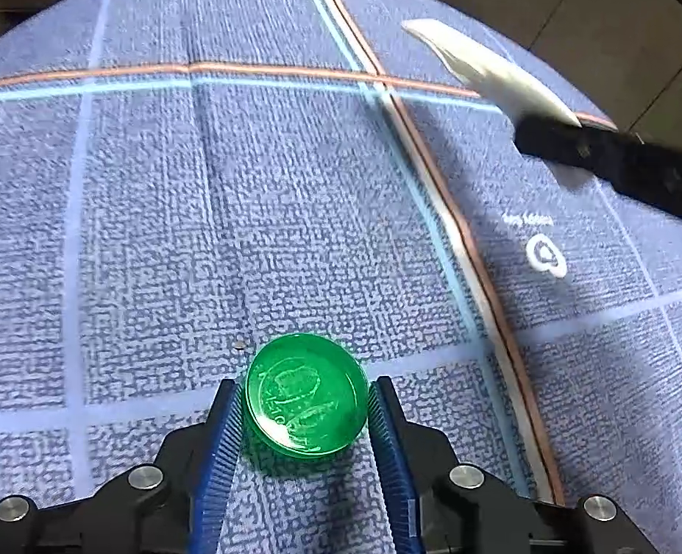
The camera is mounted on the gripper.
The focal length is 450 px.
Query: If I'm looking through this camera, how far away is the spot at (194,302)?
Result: It's about 14.7 centimeters away.
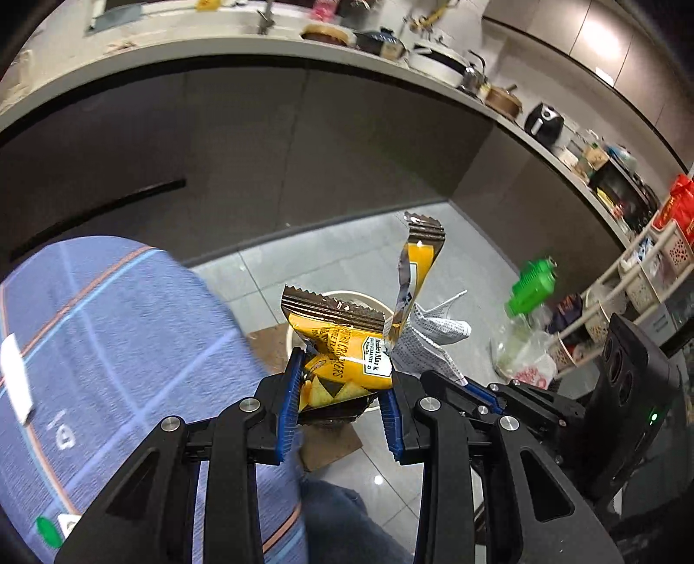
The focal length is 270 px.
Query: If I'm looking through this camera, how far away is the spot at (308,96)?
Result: It's about 62.5 centimeters away.
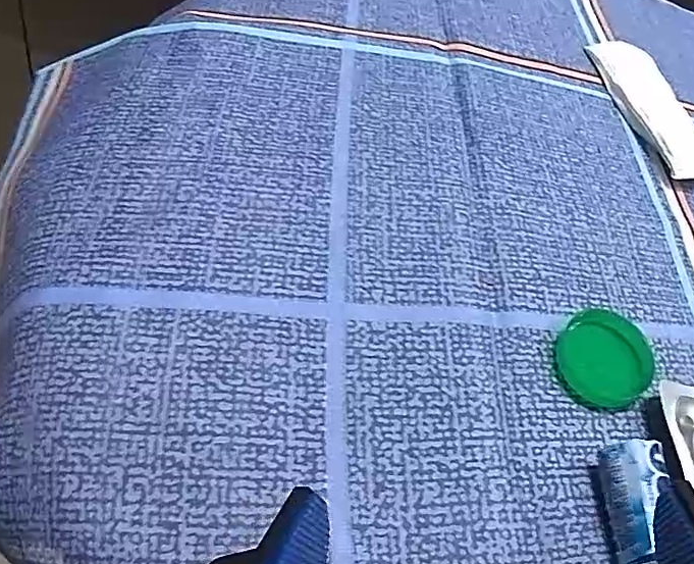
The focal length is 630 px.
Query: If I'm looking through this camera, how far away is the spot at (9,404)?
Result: It's about 17.8 centimeters away.
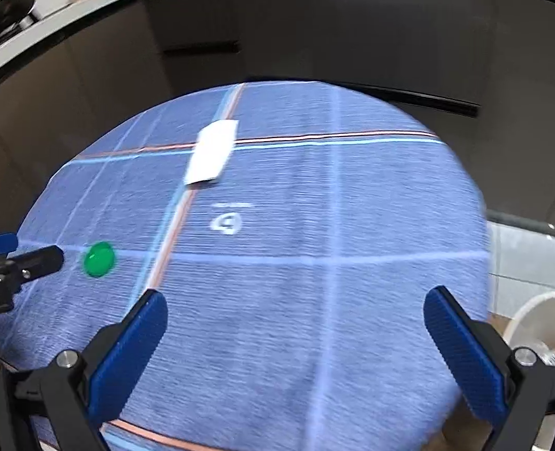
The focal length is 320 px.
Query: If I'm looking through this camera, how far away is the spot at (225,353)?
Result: It's about 21.3 centimeters away.
